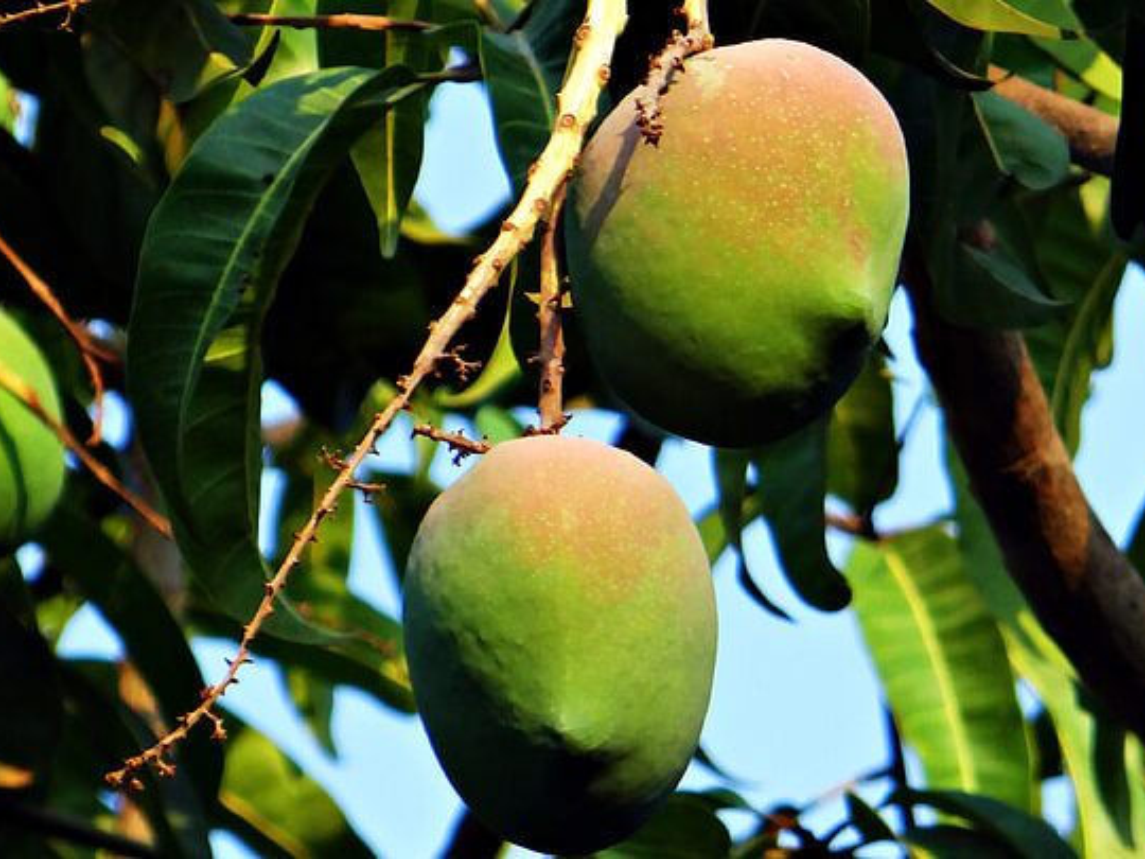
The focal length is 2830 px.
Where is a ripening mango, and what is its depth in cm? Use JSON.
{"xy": [738, 242], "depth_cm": 69.3}
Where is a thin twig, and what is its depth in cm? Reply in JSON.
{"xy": [550, 327], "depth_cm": 72.3}
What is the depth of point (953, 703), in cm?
134.0
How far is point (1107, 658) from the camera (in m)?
1.079
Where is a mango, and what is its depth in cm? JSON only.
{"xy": [560, 639], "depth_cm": 67.5}
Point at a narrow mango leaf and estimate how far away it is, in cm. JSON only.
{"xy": [225, 314], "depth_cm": 83.2}
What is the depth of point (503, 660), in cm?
67.5
